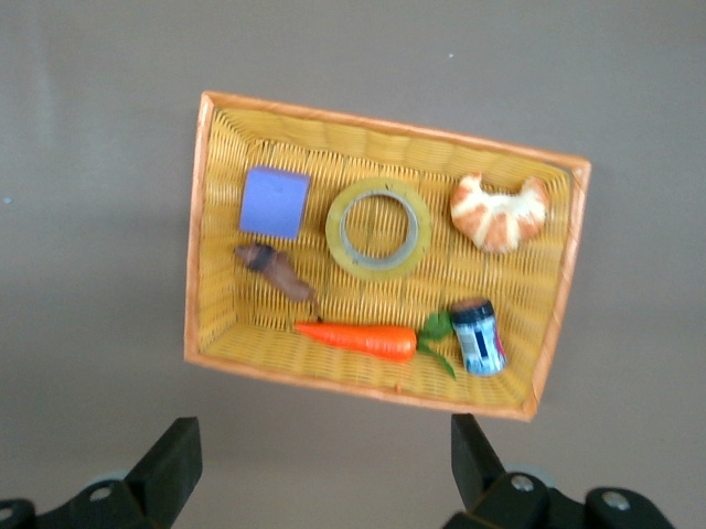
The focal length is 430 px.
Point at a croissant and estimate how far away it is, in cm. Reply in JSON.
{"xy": [496, 220], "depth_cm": 44.1}
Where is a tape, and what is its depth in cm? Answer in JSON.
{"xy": [391, 267], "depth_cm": 45.5}
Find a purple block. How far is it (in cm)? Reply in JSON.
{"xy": [276, 193], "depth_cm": 42.5}
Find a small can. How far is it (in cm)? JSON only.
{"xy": [474, 322], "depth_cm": 46.6}
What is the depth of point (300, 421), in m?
0.537
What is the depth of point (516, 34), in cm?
46.0
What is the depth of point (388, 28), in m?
0.462
